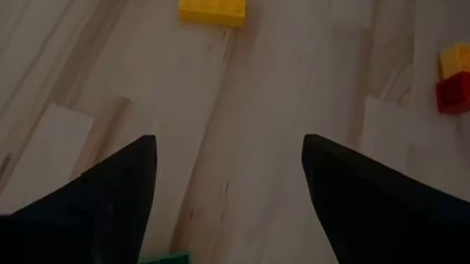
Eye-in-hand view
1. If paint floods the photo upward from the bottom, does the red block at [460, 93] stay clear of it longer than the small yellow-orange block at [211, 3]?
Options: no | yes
no
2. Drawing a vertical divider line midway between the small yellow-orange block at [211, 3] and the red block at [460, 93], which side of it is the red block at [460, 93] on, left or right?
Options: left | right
right
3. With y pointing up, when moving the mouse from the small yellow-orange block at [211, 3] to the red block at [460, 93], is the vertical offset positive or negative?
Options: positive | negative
negative
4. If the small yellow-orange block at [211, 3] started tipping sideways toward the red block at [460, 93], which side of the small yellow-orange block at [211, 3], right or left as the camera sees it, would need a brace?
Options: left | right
right
